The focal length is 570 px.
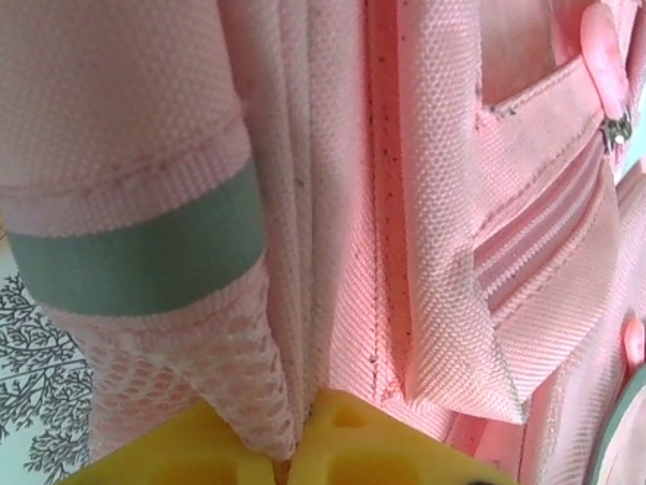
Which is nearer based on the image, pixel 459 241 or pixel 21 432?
pixel 459 241

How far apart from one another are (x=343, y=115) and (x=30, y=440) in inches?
5.13

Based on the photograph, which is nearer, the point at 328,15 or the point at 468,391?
the point at 328,15

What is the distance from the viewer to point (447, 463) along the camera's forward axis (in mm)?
71

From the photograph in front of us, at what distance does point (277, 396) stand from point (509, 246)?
0.088 m

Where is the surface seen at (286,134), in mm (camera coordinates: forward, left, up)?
(70, 5, 13)

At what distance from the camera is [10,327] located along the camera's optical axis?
136mm

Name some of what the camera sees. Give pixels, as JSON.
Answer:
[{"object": "mesh side panel", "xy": [214, 359]}]

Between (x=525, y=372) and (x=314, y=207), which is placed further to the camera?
(x=525, y=372)

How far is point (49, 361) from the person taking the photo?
14.9 centimetres

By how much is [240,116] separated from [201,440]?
42 millimetres

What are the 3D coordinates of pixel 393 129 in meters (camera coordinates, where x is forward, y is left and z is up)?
(0.096, -0.012, 0.019)

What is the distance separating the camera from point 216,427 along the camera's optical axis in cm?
7.7

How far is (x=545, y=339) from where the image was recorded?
14.7 cm

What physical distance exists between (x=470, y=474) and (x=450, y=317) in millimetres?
44

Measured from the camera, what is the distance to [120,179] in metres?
0.054

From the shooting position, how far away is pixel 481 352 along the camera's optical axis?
0.387 feet

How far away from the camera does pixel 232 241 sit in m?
0.062
